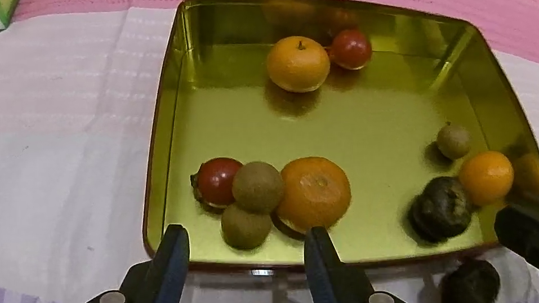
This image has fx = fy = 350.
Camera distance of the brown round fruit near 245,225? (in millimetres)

171 millimetres

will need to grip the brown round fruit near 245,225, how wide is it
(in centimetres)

2.4 centimetres

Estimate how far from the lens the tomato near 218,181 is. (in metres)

0.180 metres

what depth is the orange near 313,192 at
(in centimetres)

17.1 centimetres

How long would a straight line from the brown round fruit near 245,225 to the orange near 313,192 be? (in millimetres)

38 millimetres

